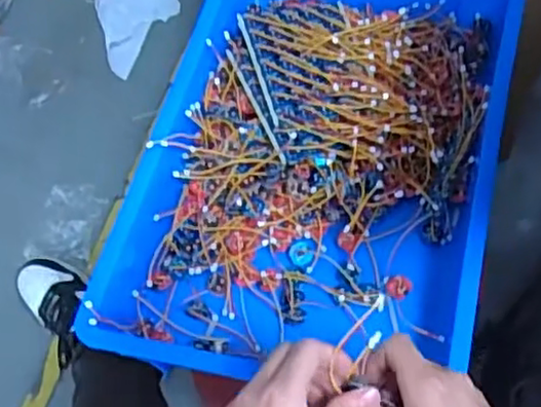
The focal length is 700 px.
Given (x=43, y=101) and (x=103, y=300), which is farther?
(x=43, y=101)

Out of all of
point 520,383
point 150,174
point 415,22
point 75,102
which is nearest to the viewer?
point 520,383

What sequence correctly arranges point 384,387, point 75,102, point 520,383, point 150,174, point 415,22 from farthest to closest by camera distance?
point 75,102 > point 415,22 > point 150,174 > point 520,383 > point 384,387

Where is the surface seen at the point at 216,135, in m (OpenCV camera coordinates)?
(-0.049, -0.062, 0.643)

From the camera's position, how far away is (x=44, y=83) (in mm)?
1326

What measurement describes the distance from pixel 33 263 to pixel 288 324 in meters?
0.611

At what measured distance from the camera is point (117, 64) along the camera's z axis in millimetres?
1304

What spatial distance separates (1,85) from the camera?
1.314 m

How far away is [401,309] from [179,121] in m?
0.253

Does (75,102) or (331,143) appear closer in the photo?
(331,143)

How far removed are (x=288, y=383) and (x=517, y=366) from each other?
0.727 ft

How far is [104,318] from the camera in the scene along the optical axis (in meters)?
0.538

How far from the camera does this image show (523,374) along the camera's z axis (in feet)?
1.645

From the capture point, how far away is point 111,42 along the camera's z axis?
1.309 metres

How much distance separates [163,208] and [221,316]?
10.7 centimetres

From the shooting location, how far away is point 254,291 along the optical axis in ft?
1.965

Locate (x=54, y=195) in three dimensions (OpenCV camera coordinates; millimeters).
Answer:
(-347, -11, 1154)

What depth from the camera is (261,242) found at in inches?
24.00

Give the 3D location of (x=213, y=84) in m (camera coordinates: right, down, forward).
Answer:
(-0.054, -0.112, 0.671)

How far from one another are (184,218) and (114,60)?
755 millimetres

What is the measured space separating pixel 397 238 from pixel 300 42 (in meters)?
0.200

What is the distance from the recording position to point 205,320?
0.593m

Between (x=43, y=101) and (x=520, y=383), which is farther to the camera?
(x=43, y=101)
